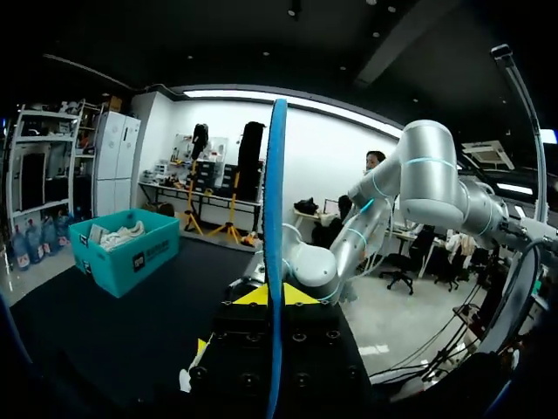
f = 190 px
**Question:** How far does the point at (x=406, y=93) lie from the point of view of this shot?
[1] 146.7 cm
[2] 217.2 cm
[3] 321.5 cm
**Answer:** [2]

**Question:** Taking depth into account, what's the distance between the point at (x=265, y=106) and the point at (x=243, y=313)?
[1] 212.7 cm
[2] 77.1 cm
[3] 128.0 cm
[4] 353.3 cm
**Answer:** [4]

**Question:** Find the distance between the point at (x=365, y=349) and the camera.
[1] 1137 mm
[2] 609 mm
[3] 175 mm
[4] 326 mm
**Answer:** [1]

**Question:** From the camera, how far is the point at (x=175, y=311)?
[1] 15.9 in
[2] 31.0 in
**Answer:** [1]

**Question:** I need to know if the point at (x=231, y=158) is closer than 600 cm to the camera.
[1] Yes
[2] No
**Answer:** [1]

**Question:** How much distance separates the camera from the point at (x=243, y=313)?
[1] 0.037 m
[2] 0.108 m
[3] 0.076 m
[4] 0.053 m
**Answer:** [3]

